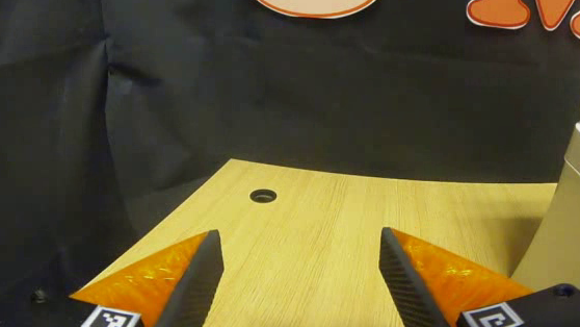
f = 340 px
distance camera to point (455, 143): 0.599 m
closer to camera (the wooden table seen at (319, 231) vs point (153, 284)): point (153, 284)
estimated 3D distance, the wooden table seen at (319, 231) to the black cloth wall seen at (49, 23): 0.628 m
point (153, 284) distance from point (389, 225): 0.543 m
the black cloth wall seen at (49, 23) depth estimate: 0.406 m
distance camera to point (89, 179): 0.585 m
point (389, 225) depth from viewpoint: 0.591 m
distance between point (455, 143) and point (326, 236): 0.320 m
